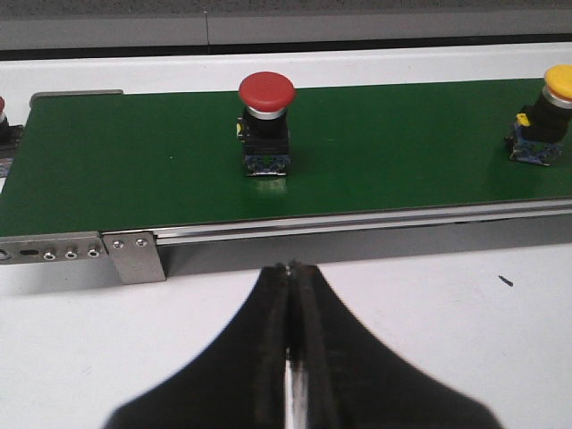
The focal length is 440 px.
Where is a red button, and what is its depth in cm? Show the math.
Pixel: (266, 91)
Edge pixels: (239, 92), (295, 92)
Size in pixels = 295 - 239 = 56 px
True size ≈ 3.9 cm
Depth = focal length × true size / size in pixels = 440 × 3.9 / 56 = 30.6 cm
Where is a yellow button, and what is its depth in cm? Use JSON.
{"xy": [559, 75], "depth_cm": 32.9}
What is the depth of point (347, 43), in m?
0.588
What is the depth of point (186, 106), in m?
0.390
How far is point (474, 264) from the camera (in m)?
0.383
